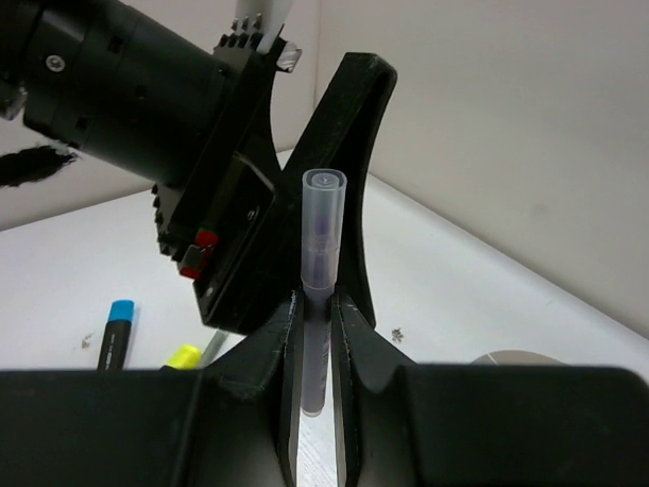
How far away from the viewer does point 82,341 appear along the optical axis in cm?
45.9

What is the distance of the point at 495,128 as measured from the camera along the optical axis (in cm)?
60.5

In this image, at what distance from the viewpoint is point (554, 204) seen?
1.896 ft

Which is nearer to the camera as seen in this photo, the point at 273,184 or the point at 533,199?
the point at 273,184

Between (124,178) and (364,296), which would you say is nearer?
(364,296)

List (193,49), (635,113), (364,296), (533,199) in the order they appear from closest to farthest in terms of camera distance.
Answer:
(193,49) → (364,296) → (635,113) → (533,199)

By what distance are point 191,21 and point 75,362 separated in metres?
0.52

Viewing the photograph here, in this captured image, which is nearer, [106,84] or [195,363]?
[106,84]

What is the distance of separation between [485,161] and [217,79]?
1.845 ft

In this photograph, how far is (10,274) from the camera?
0.53 meters

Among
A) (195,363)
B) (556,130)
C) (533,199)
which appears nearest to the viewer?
(195,363)

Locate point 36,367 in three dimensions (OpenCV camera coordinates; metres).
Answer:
(-0.303, 0.130, 0.430)

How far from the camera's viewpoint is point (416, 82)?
2.231 ft

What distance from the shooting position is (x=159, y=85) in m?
0.14

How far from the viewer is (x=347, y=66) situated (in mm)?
133

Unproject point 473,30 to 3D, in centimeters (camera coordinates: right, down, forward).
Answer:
(20.6, -29.6, 57.9)

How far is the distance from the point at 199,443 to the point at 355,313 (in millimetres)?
79

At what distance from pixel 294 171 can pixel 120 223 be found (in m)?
0.59

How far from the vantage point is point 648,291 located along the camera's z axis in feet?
1.73

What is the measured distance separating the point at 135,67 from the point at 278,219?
0.231 ft

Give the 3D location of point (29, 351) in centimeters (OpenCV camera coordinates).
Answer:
(-32.1, 11.7, 44.3)

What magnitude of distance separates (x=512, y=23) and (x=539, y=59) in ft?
0.19

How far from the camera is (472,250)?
0.66 meters
